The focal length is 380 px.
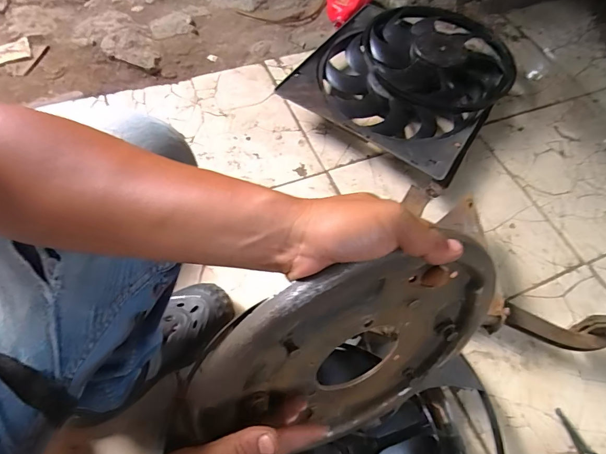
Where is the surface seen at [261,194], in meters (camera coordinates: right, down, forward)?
(-0.027, -0.021, 0.250)

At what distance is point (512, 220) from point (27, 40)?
3.901 feet

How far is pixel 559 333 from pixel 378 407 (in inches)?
14.12

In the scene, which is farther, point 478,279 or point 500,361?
point 500,361

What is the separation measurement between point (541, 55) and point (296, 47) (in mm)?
644

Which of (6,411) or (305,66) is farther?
(305,66)

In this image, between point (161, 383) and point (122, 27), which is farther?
point (122, 27)

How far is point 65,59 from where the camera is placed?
0.95m

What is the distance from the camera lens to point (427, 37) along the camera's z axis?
885 mm

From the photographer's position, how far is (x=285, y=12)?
112.6 cm

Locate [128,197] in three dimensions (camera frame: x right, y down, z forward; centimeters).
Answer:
(-11.1, -1.9, 24.6)

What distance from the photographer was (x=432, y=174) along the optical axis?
0.76 metres

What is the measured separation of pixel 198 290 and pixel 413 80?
0.63 m

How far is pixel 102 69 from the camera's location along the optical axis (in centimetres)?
93.5

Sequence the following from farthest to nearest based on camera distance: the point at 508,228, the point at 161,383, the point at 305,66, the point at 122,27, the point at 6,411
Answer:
1. the point at 122,27
2. the point at 305,66
3. the point at 508,228
4. the point at 161,383
5. the point at 6,411

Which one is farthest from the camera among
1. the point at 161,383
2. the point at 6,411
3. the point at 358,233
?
the point at 161,383

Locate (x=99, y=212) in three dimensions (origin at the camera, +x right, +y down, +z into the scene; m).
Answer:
(-0.128, -0.009, 0.245)

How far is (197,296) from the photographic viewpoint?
628 millimetres

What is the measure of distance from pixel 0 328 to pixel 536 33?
1.26 m

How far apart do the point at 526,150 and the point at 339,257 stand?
81.2 centimetres

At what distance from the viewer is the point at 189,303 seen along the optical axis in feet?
2.04

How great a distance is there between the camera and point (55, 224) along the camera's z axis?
246 millimetres

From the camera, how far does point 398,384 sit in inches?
17.35
